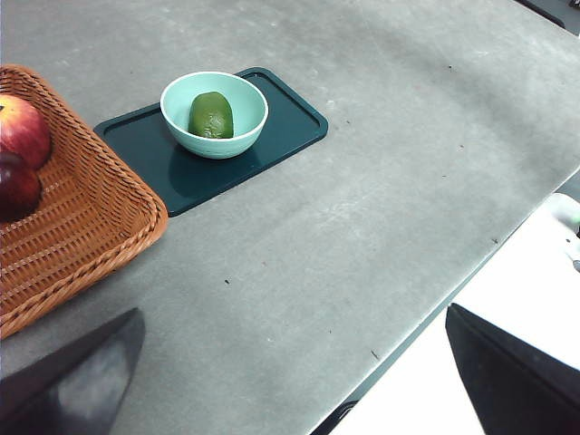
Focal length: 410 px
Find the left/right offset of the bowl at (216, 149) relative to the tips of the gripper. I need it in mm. 93 mm left
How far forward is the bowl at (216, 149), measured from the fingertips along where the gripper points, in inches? 14.2 in
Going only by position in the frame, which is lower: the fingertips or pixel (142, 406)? pixel (142, 406)
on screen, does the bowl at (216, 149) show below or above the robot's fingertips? above
